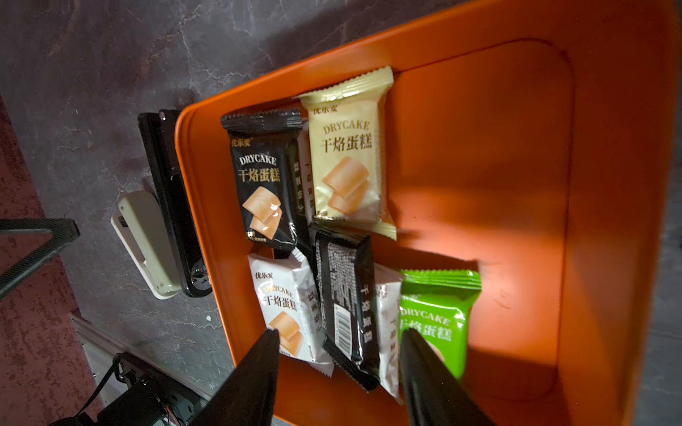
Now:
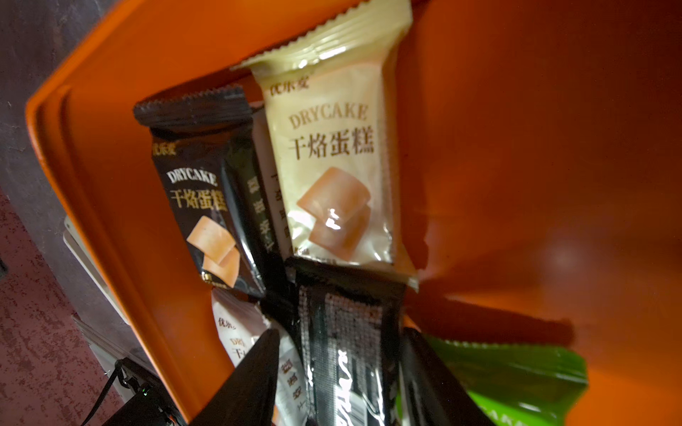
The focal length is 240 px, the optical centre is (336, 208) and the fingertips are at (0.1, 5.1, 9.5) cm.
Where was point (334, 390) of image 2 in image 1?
[334, 308]
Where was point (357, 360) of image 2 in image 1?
[344, 285]
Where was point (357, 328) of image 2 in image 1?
[343, 263]
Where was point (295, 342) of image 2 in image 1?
[315, 278]
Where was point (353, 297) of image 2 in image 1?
[342, 244]
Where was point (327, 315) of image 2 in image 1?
[329, 257]
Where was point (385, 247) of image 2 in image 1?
[376, 208]
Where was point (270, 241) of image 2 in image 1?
[302, 205]
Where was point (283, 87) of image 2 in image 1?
[322, 110]
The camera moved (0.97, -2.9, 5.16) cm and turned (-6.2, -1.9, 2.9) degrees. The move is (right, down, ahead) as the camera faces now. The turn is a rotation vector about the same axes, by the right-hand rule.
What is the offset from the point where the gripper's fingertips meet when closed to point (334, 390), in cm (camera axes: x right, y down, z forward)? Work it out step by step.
Match in image 1: (334, 308)
Lens distortion: small
With the camera's turn undone = (334, 308) rotated by (6.2, 1.9, -2.9) degrees = (346, 279)
Parallax in y = 279 − 390 = -111 px
Pixels from centre = 279 − 208 = 71 px
Depth = (focal length × move down − pixels from centre × move ahead) ÷ parallax = (240 × (-2.9) − 71 × 5.16) ÷ (-111) = (-696 − 366.36) ÷ (-111) = -1062.36 ÷ (-111) = 9.6 cm
Right of the camera ≈ -0.1 cm
Down from the camera ≈ 6.8 cm
Offset = (right, down, depth) − fingertips = (-0.1, 6.8, 9.6) − (0.1, 5.1, 9.5) = (-0.2, 1.7, 0.1) cm
Between the fingers? maybe
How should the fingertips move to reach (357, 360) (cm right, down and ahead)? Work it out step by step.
Match in image 1: (344, 285)
Lens distortion: small
With the camera's turn undone = (344, 285) rotated by (6.2, 1.9, -2.9) degrees = (355, 257)
Parallax in y = 257 − 360 = -103 px
Pixels from centre = 257 − 208 = 49 px
Depth = (focal length × move down − pixels from centre × move ahead) ÷ parallax = (240 × (-2.9) − 49 × 5.16) ÷ (-103) = (-696 − 252.84) ÷ (-103) = -948.84 ÷ (-103) = 9.2 cm
Right of the camera ≈ 0.8 cm
Down from the camera ≈ 5.5 cm
Offset = (right, down, depth) − fingertips = (0.8, 5.5, 9.2) − (0.1, 5.1, 9.5) = (0.7, 0.4, -0.3) cm
Between the fingers? yes
